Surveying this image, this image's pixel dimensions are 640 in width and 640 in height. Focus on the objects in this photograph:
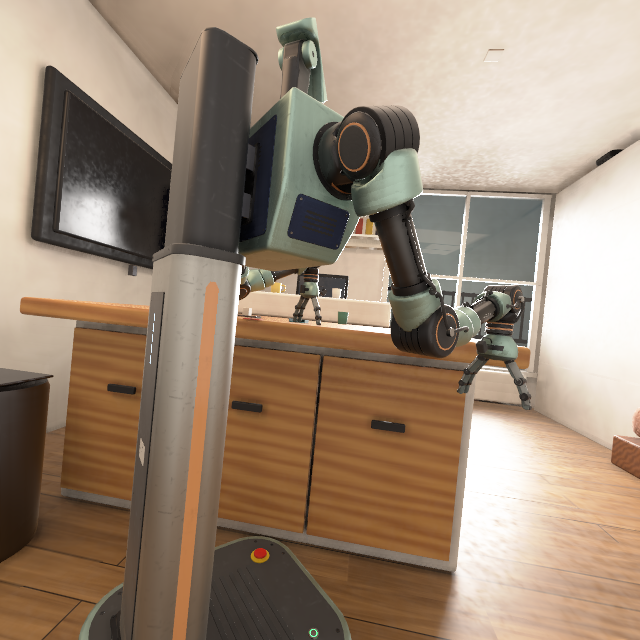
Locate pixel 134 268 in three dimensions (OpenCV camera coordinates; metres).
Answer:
(-1.436, -0.399, 2.454)

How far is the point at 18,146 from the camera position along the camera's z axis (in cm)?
166.6

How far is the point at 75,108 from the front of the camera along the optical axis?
6.096 feet

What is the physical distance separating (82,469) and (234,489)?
2.181 ft

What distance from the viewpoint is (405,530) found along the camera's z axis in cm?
114.5

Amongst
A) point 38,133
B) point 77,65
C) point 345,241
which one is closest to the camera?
point 345,241

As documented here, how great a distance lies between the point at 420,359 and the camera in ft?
3.835

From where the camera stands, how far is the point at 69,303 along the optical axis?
3.935 feet

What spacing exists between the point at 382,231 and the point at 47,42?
8.108 feet

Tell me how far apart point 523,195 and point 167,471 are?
4.795m

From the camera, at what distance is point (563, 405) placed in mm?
3323

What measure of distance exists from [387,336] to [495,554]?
1038mm

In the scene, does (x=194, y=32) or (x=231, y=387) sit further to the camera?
(x=194, y=32)

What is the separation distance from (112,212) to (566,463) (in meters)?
3.677

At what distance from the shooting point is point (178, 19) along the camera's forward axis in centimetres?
204.1

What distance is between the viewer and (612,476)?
84.30 inches

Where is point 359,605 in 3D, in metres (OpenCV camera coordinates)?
(0.123, 0.888, 0.987)

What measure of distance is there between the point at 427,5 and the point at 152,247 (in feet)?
8.096

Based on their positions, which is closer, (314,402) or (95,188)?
(314,402)

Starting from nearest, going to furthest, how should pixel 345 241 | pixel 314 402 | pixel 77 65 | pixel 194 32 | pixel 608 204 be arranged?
pixel 345 241 → pixel 314 402 → pixel 77 65 → pixel 194 32 → pixel 608 204

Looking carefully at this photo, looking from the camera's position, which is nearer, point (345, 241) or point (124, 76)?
point (345, 241)

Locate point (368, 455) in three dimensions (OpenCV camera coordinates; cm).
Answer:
(17.8, 49.7, 116.4)

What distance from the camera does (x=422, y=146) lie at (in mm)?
3211
